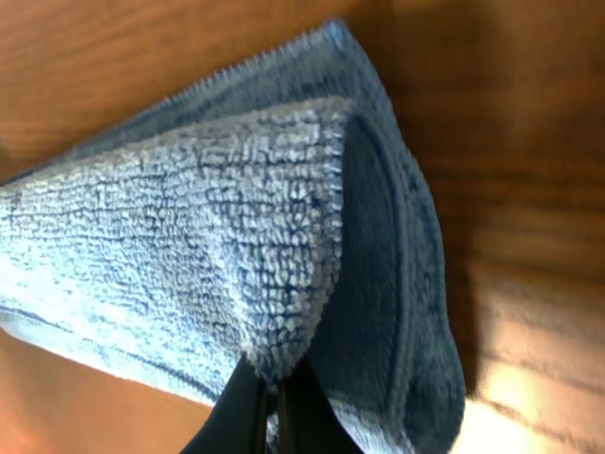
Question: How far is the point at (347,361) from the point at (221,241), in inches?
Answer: Approx. 1.8 in

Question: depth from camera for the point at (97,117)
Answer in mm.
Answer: Approx. 168 mm

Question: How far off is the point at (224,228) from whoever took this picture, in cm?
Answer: Approx. 8.9 cm

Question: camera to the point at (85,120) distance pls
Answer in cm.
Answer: Approx. 17.3 cm

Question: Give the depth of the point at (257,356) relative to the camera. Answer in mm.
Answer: Approx. 79 mm

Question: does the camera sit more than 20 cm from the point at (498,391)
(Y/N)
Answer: N

